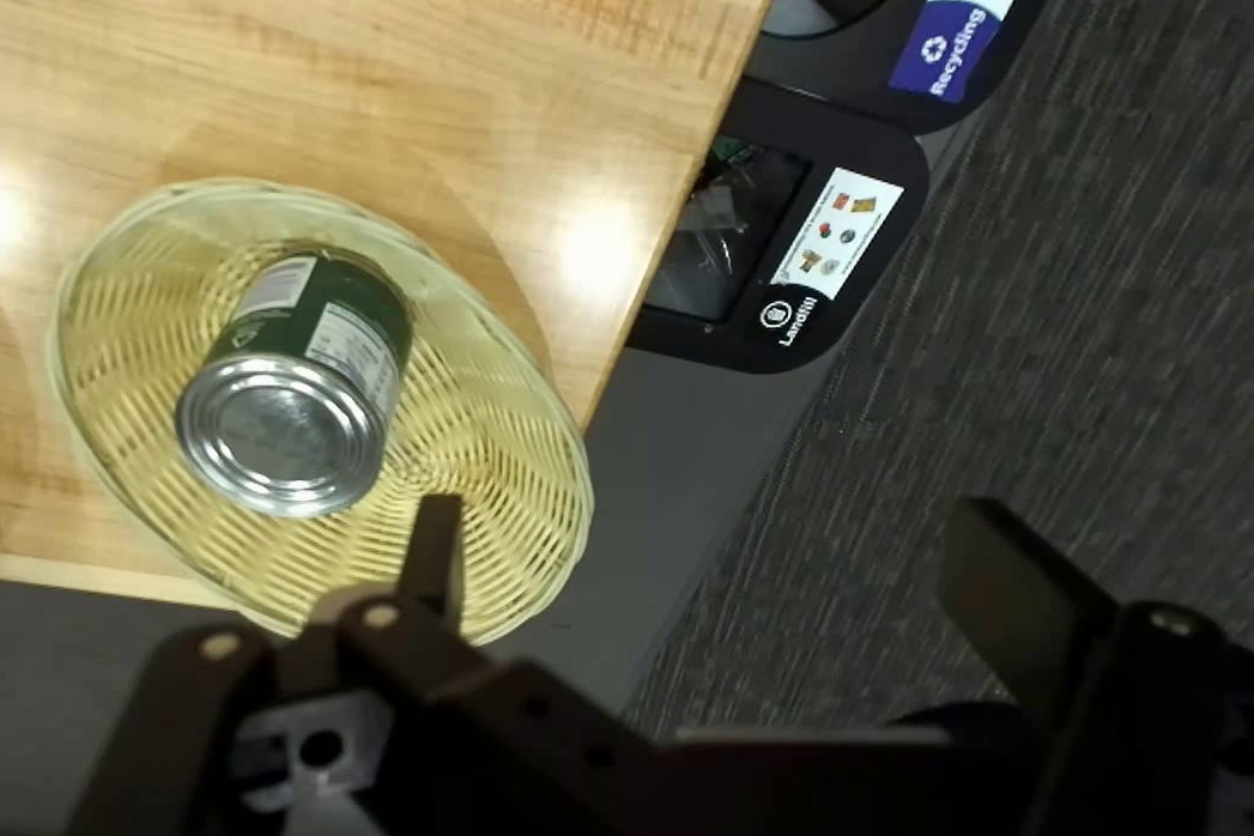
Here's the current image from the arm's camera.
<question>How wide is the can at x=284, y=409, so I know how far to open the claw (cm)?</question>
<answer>6.1</answer>
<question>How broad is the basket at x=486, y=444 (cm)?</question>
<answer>22.9</answer>
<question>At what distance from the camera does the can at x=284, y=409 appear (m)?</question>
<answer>0.274</answer>
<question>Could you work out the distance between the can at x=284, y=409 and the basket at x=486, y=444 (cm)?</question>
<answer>13.7</answer>
